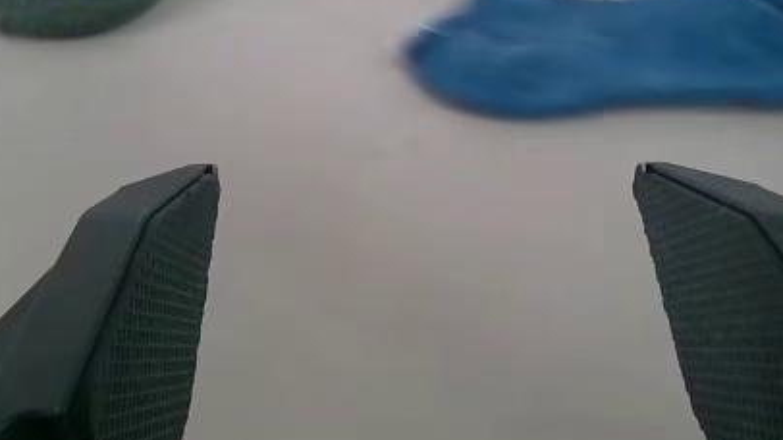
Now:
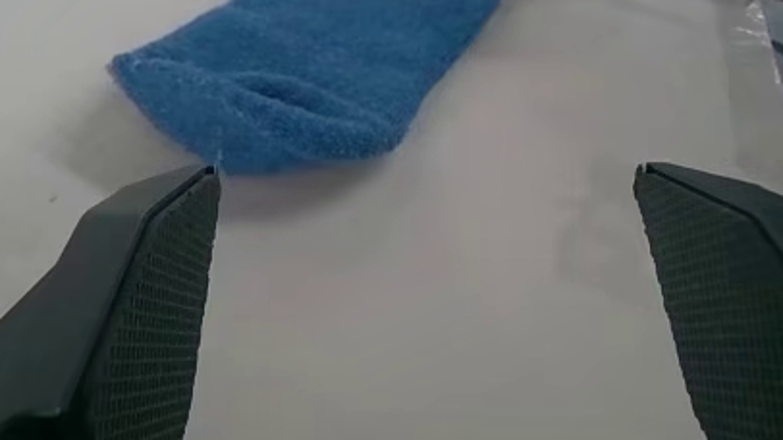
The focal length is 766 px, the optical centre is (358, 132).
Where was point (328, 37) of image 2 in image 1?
[625, 63]
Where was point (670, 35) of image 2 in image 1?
out of view
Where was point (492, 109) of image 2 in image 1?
[773, 152]
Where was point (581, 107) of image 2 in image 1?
out of view
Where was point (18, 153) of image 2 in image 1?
[357, 107]
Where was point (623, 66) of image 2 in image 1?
out of view
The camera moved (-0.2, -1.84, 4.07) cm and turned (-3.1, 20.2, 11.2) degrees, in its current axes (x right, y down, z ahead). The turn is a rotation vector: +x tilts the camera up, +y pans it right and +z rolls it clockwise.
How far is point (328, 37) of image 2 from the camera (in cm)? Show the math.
Same point in image 1: (625, 63)
Lens distortion: small
With the camera's turn undone = (625, 63) rotated by (3.1, -20.2, -11.2) degrees = (326, 3)
Disparity in y = 3 − 37 = -34 px
Pixels from centre = 3 − 132 = -129 px
Depth = (focal length × move down − pixels from centre × move ahead) ÷ disparity = (766 × (-1.84) − (-129) × 4.07) ÷ (-34) = (-1409.44 − (-525.03)) ÷ (-34) = -884.41 ÷ (-34) = 26.0 cm
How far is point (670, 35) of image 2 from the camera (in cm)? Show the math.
Same point in image 1: out of view, so can't triangulate
Depth by eye ≈ 29.7 cm
